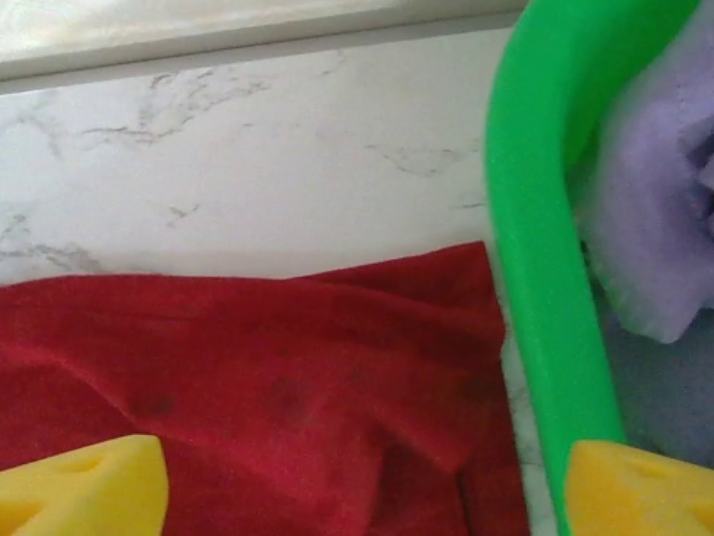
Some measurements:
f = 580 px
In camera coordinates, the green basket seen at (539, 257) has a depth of 4.8 in.
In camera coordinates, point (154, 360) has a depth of 8.8 in.
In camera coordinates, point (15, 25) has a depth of 8.9 in.
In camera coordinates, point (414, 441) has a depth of 8.2 in.
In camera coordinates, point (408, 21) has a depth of 9.3 in.
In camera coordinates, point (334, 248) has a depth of 8.9 in.
